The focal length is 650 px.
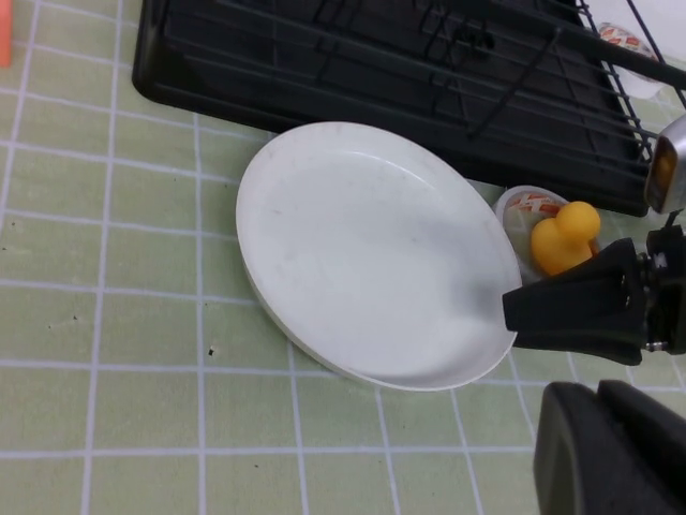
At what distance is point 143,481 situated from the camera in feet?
0.93

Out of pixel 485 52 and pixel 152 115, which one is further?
pixel 485 52

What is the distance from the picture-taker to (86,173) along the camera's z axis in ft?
1.18

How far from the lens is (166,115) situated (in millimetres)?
405

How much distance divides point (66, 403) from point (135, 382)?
1.21 inches

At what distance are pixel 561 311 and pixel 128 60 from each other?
30.7 cm

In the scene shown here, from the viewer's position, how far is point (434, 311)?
40.4cm

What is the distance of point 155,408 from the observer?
30.3 centimetres

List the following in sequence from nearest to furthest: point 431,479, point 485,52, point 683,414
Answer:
point 431,479 → point 683,414 → point 485,52

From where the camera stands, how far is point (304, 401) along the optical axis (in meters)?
0.34

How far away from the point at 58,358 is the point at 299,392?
0.12 metres

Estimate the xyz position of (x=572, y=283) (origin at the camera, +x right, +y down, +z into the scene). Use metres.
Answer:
(0.125, 0.010, 0.348)

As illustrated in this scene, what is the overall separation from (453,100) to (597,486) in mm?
444

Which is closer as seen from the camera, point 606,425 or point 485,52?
point 606,425

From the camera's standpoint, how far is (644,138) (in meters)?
0.54

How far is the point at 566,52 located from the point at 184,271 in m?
0.45

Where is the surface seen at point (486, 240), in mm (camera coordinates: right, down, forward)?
(101, -17, 446)

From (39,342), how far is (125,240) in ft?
0.23

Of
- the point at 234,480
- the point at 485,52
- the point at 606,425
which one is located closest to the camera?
the point at 606,425

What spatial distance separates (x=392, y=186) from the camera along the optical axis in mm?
452

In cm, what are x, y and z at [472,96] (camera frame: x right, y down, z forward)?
(10.2, -13.1, 49.9)

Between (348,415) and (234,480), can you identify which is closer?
(234,480)

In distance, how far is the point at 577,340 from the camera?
14.65 inches
